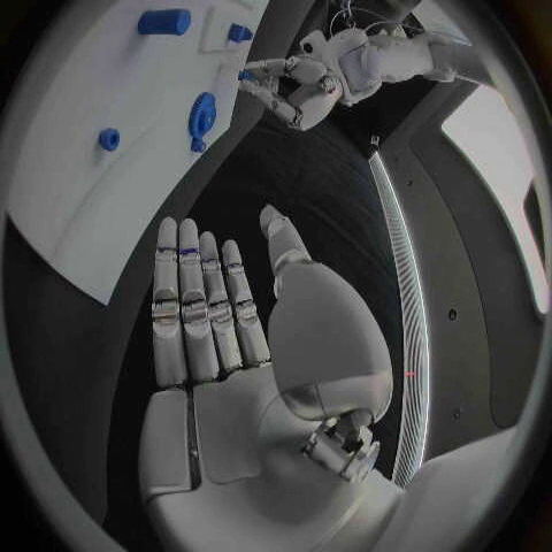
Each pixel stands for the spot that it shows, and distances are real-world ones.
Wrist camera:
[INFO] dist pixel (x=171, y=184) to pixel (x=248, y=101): 15 inches.
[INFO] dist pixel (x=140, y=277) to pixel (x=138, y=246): 2 inches.
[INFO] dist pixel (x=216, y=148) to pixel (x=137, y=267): 12 inches.
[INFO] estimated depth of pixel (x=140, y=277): 8 inches.
